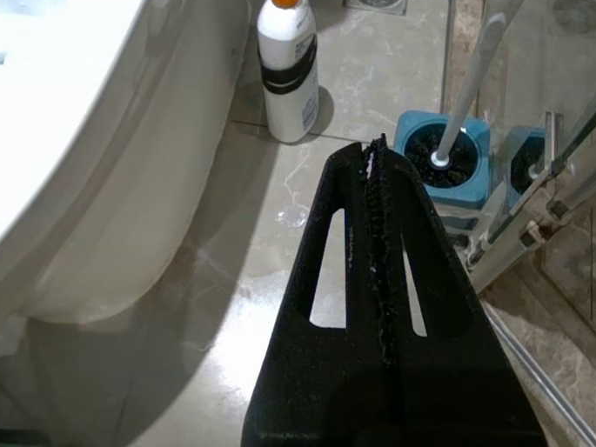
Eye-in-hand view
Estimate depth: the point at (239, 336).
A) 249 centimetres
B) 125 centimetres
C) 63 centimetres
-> C
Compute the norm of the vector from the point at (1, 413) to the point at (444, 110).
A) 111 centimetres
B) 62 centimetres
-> B
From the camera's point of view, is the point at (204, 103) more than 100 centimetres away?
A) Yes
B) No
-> B
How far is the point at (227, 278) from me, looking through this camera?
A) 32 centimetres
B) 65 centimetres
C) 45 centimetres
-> B
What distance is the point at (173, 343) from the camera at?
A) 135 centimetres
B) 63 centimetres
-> B
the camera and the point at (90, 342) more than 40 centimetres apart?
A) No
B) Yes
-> B
